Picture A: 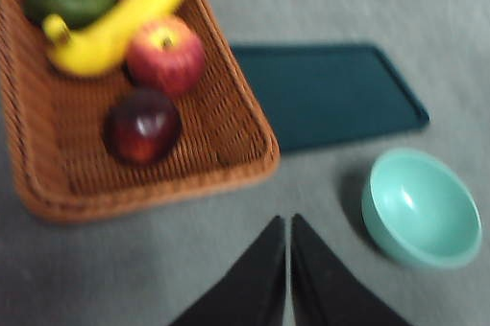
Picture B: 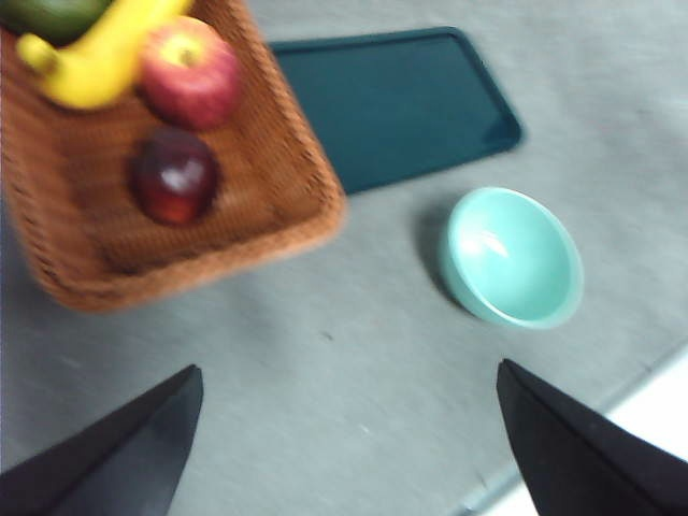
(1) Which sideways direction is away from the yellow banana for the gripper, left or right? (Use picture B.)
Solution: Right.
